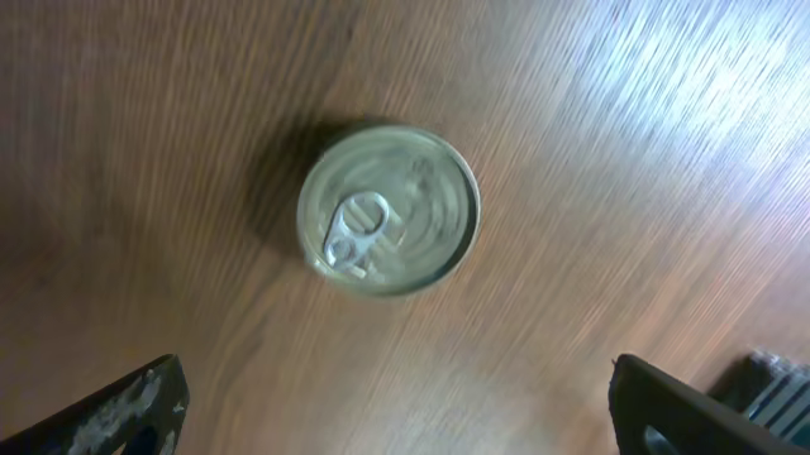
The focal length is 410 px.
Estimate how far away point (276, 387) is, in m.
0.243
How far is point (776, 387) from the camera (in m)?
0.273
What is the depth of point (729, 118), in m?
0.207
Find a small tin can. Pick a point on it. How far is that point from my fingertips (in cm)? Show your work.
Where the fingertips would meet: at (400, 377), depth ≈ 9.5 cm
Small tin can: at (389, 202), depth ≈ 17.1 cm
Ahead = object depth - fingertip depth = 17.1 - 9.5 = 7.6 cm
Right of the fingertips ≈ -0.5 cm
Down from the fingertips ≈ -4.5 cm
Straight-line distance = sqrt(ahead^2 + right^2 + down^2) = sqrt(7.6^2 + (-0.5)^2 + (-4.5)^2) = 8.8 cm
